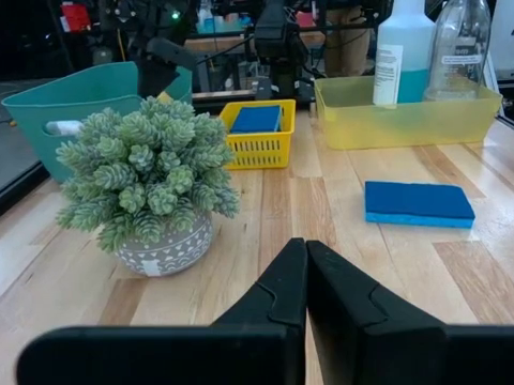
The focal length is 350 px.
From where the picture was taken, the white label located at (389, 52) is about 54.1cm away.
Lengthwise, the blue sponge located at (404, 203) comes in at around 10.4cm.
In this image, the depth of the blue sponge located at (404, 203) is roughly 36.3cm.
